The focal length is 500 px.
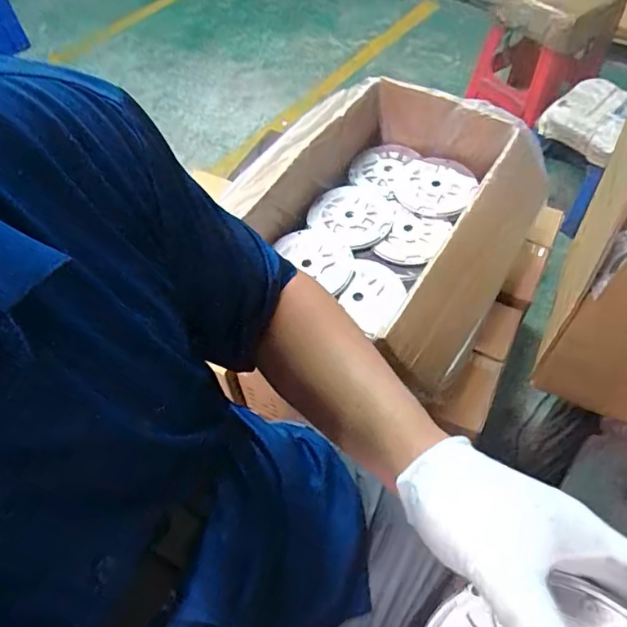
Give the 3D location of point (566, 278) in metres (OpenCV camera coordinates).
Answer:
(0.805, -0.111, 1.598)

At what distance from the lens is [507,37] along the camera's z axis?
173.4cm

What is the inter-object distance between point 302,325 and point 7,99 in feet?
0.738

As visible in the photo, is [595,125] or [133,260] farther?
[595,125]

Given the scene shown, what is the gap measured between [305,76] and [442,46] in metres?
0.608

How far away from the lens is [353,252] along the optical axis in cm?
77.3

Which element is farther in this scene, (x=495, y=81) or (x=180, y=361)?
(x=495, y=81)

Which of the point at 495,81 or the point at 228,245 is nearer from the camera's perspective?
the point at 228,245

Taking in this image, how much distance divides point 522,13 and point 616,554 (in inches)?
73.03

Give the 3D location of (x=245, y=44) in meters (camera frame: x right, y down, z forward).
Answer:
(-0.311, -1.228, 2.289)

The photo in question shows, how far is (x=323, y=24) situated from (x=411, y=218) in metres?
1.884

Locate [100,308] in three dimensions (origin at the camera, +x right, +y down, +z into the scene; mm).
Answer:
(-102, -3, 239)

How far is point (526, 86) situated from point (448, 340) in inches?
55.06

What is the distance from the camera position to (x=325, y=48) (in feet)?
7.447

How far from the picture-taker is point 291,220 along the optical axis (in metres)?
0.794

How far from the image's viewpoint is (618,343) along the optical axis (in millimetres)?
547

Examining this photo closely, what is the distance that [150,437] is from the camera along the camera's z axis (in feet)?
0.857

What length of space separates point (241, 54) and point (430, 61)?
85.2cm

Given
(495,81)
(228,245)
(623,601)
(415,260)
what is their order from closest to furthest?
(623,601) → (228,245) → (415,260) → (495,81)

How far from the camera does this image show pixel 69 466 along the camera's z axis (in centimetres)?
22.1

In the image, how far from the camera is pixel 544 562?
0.752 ft

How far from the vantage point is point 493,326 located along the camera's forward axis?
843mm

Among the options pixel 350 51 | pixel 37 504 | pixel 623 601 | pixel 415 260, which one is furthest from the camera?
pixel 350 51
